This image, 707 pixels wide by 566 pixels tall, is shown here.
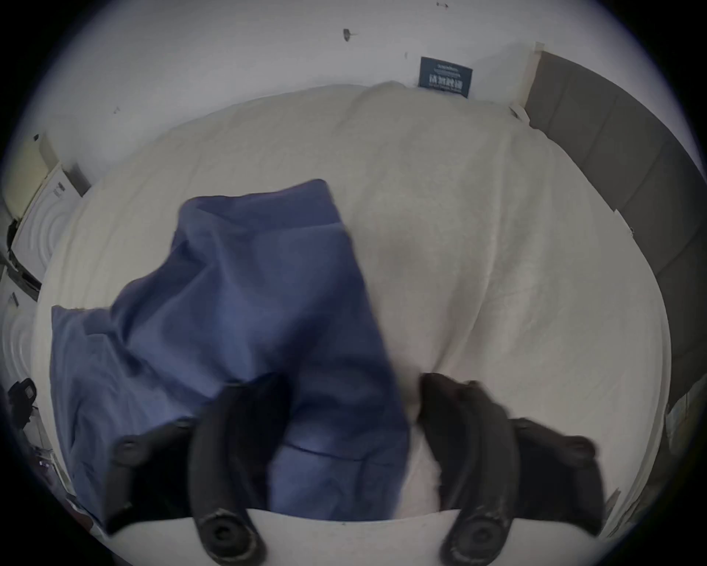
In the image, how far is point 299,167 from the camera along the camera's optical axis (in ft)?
0.59

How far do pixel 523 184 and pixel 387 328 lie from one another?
0.724ft

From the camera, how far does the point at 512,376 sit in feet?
0.30

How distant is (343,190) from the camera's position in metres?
0.16

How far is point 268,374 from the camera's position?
101 millimetres

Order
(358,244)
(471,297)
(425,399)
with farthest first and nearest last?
(358,244) → (471,297) → (425,399)

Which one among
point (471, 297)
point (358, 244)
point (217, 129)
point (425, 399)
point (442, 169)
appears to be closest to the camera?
point (425, 399)

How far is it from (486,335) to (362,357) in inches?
2.85

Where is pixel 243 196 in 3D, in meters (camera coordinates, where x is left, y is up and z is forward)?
(0.099, 0.078, 0.162)

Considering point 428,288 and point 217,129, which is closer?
point 428,288

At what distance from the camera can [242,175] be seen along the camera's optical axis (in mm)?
183

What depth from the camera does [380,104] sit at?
0.930ft

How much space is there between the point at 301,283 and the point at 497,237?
0.471 ft

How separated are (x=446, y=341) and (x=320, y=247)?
93mm

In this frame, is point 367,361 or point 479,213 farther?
point 479,213

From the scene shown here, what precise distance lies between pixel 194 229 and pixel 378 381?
17.4 cm

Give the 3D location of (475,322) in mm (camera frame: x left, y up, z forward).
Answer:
(-70, -22, 106)

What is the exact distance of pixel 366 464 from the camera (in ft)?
0.26

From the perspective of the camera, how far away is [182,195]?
180mm

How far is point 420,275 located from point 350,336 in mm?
55

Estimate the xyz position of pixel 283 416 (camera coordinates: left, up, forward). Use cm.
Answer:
(3.7, -7.0, 9.2)

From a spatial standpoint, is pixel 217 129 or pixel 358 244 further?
pixel 217 129

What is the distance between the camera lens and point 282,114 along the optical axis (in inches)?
10.88
